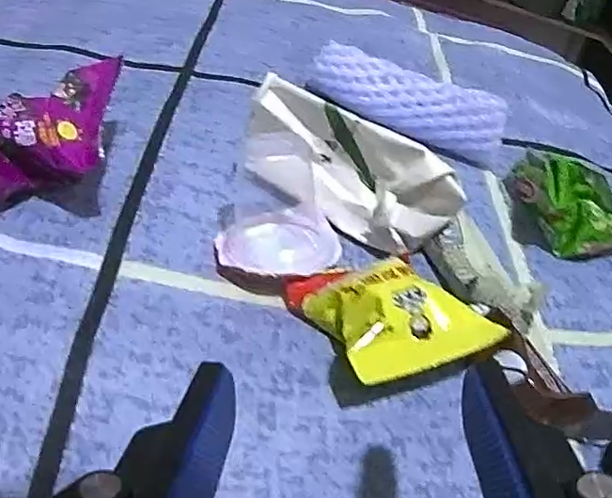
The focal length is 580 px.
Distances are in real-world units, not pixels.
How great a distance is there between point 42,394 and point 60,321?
28 millimetres

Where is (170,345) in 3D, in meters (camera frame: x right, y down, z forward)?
(-0.044, 0.031, 0.182)

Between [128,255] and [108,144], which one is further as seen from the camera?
[108,144]

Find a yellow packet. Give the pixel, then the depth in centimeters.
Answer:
[411, 323], 17.6 centimeters

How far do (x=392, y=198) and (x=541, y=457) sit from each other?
0.504ft

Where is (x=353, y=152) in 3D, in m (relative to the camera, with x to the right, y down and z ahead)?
(0.019, -0.039, 0.231)

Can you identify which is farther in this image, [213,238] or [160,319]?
[213,238]

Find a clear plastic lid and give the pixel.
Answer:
(279, 243)

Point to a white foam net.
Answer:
[411, 92]

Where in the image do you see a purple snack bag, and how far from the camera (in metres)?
[44, 139], 0.191 metres

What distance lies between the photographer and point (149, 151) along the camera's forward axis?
9.94 inches

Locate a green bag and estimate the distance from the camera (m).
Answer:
(575, 196), 0.249 m

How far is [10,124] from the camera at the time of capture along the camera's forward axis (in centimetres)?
19.2

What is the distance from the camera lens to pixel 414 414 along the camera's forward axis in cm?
18.1

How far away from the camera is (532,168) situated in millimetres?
270

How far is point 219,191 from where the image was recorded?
0.795 feet

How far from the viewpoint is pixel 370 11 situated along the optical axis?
17.40 inches

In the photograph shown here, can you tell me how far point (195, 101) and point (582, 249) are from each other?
0.208 meters

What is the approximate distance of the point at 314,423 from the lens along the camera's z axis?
0.173m

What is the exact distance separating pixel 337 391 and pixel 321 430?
0.016 meters

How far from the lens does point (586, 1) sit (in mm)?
1101

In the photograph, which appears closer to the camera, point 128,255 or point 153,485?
point 153,485

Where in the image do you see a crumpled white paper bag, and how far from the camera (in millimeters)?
(354, 163), 232 millimeters
